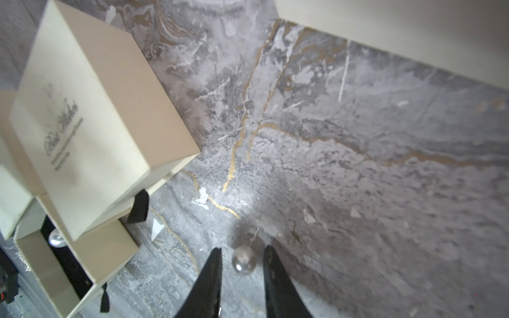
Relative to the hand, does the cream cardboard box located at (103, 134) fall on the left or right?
The answer is left.
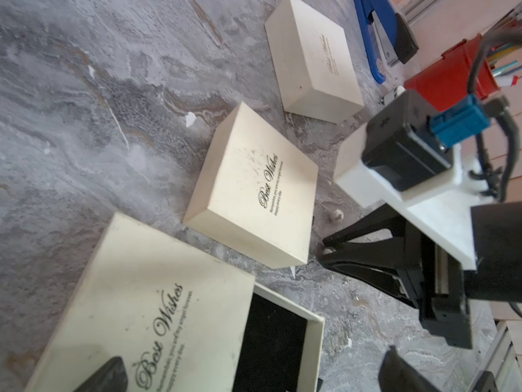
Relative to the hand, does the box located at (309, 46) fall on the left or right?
The answer is right.
